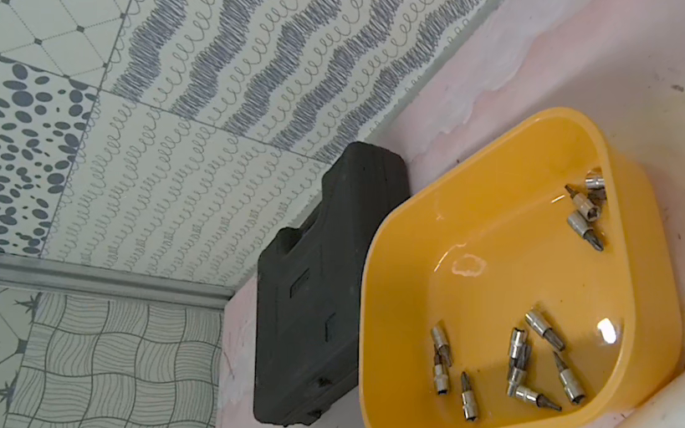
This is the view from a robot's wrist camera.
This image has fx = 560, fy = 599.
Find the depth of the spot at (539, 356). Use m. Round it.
0.35 m
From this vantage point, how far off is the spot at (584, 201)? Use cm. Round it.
34 cm
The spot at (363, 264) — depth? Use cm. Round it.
48 cm
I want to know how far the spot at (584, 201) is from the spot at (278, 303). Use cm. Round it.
36 cm
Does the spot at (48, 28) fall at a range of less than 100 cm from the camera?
yep
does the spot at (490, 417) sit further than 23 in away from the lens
nope
